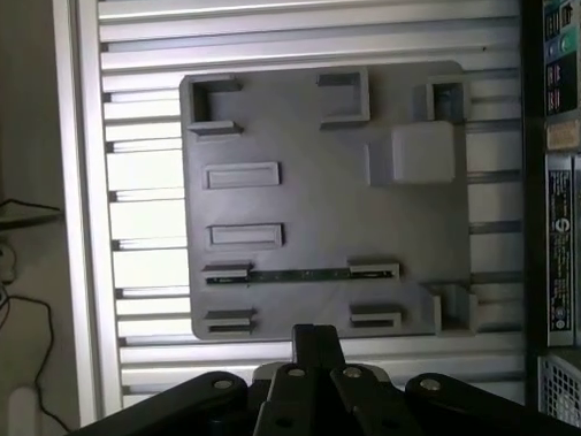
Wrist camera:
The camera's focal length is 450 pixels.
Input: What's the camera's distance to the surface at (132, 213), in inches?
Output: 14.2 in
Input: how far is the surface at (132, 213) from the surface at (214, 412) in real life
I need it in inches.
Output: 11.5 in
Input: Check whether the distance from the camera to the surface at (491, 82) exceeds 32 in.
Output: no
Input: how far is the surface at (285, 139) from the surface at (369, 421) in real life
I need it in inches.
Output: 10.9 in
